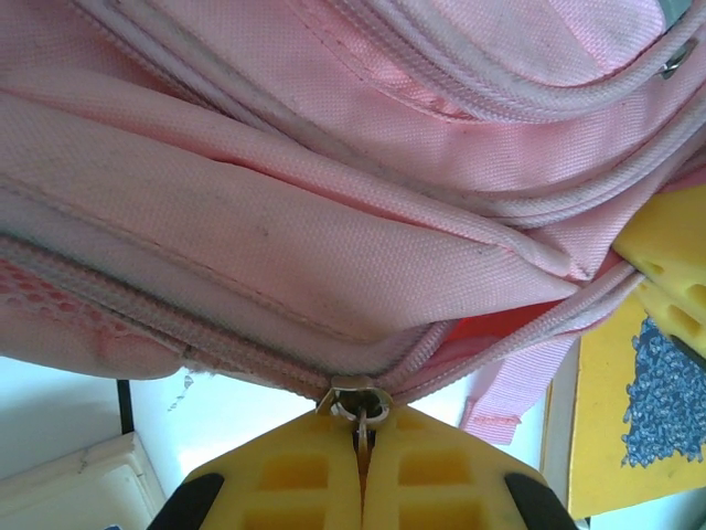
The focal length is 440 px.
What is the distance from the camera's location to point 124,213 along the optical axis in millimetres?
96

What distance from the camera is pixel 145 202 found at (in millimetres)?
98

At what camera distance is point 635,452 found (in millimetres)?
192

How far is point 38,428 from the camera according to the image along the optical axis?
13.7 cm

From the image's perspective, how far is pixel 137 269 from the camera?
0.100 metres

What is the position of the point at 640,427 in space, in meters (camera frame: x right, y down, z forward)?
(0.128, 0.071, 0.191)

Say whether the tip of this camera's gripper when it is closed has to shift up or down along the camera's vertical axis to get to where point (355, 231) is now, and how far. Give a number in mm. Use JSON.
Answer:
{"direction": "up", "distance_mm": 43}

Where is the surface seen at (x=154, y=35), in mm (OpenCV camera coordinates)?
(-47, -55, 103)

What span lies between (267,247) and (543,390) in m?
0.136

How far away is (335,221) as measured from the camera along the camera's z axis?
0.102 metres

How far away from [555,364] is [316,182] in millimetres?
127

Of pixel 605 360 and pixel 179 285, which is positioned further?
pixel 605 360

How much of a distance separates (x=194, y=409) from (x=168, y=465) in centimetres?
2.2

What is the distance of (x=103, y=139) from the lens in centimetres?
9.7

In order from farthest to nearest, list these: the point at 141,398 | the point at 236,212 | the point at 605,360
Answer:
1. the point at 605,360
2. the point at 141,398
3. the point at 236,212

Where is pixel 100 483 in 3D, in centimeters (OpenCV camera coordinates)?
(-7.7, 6.7, 13.4)

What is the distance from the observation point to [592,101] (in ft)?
0.376

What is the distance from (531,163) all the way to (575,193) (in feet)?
0.048

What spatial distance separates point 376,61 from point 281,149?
3.6 cm

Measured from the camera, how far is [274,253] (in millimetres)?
102

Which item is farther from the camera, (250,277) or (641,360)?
(641,360)

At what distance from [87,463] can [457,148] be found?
0.147 m

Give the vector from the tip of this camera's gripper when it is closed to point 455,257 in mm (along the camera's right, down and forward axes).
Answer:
(24, -37, 13)

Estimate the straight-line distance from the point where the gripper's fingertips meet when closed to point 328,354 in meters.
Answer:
0.020

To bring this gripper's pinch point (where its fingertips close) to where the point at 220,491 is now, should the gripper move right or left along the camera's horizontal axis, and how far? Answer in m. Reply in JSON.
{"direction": "left", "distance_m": 0.019}

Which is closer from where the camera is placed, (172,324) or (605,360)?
(172,324)

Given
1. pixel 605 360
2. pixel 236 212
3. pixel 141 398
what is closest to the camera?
pixel 236 212
